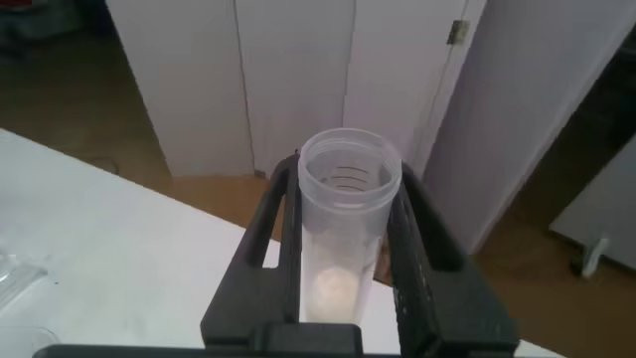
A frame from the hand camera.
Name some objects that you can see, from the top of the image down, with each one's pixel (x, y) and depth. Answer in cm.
white door: [390, 70]; 80.6 cm
white cabinet: [227, 87]; 122.3 cm
white door: [606, 207]; 110.7 cm

